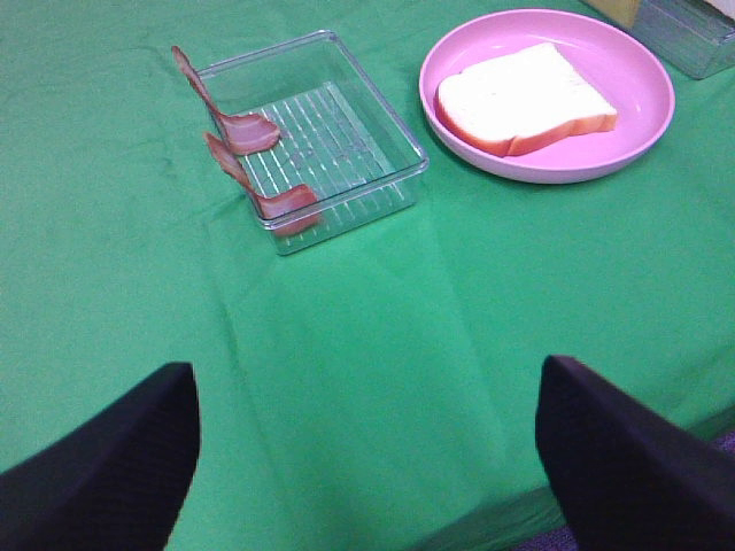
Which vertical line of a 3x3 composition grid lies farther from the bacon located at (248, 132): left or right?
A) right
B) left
A) right
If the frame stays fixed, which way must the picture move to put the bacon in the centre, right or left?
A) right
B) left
A) right
